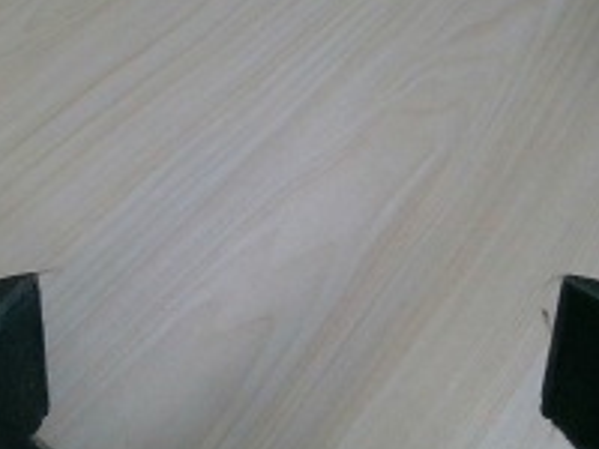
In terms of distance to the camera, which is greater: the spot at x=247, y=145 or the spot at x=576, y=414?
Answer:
The spot at x=247, y=145.
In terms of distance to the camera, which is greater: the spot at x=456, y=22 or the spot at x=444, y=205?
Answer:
The spot at x=456, y=22.
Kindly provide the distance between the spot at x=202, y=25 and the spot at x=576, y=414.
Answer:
27.5 cm.
